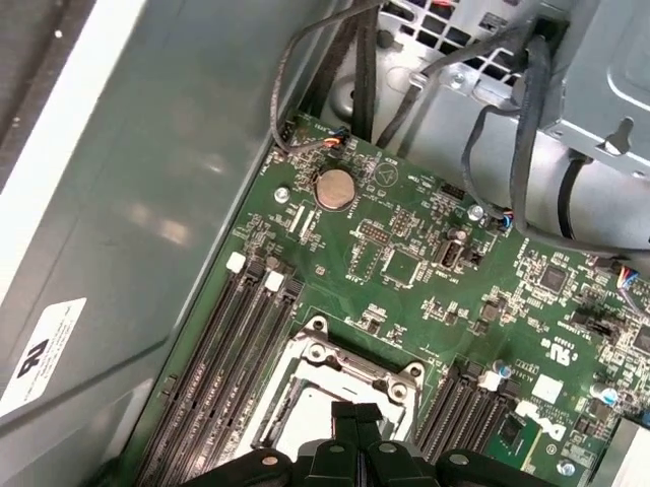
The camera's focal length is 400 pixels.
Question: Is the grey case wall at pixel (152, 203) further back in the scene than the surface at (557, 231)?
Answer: nope

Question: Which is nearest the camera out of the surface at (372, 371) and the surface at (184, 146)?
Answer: the surface at (184, 146)

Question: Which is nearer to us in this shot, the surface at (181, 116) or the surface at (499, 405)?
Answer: the surface at (181, 116)

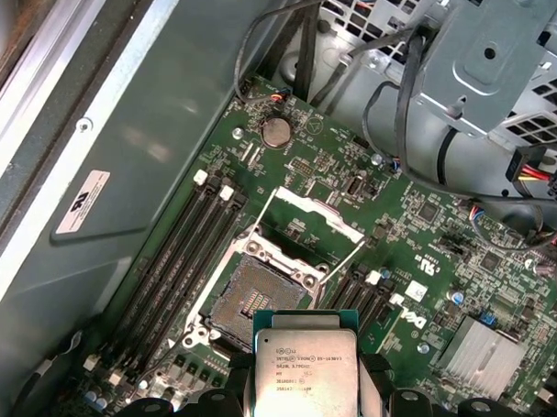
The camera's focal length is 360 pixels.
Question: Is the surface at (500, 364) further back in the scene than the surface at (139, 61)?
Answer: yep

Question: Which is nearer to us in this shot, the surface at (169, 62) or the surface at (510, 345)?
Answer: the surface at (169, 62)

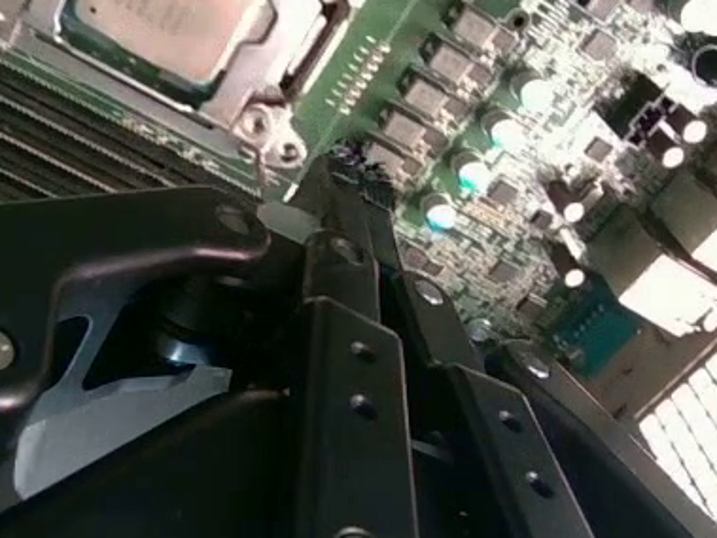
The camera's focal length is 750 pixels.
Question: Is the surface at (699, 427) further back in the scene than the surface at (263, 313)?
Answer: yep

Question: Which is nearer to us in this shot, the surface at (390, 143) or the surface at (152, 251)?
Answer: the surface at (152, 251)

